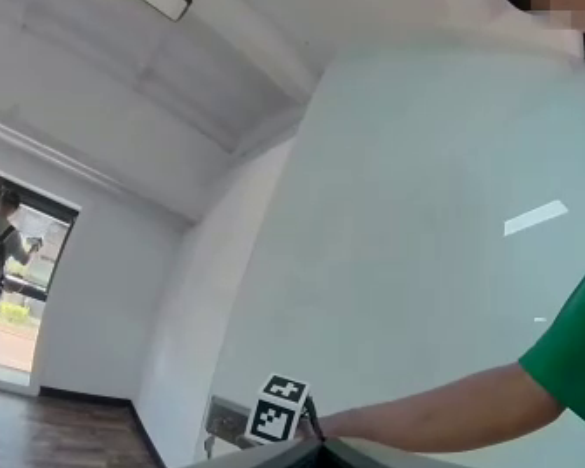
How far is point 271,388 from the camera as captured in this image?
0.323 m

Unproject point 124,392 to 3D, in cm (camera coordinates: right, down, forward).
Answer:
(-183.6, 152.5, 222.5)

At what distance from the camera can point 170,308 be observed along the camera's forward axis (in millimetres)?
2408

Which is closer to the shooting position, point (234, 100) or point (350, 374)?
point (350, 374)

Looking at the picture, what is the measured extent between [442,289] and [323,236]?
649 millimetres

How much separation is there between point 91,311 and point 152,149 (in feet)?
5.787

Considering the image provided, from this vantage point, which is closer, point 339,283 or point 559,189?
point 559,189

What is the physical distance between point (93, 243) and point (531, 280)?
3.245m

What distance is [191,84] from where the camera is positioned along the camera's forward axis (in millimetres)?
2887

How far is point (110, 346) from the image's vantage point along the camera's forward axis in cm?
227.3

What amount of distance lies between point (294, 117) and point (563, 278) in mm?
2561

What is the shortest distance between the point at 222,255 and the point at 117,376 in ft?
5.832

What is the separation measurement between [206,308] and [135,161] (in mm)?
1824

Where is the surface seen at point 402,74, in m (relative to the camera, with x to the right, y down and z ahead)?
(0.683, -1.102, 1.642)

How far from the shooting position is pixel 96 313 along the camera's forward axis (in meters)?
2.280

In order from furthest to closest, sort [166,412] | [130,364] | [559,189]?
[130,364] > [166,412] > [559,189]

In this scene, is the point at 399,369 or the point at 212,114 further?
the point at 212,114

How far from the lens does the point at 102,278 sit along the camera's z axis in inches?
94.04

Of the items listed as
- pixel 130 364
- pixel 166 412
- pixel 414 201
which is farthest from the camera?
pixel 130 364

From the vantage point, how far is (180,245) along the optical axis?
2.929 metres

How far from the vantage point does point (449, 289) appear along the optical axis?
75.9cm

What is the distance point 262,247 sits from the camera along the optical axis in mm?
1648

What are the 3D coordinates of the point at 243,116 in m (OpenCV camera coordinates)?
(-0.575, -1.391, 3.150)
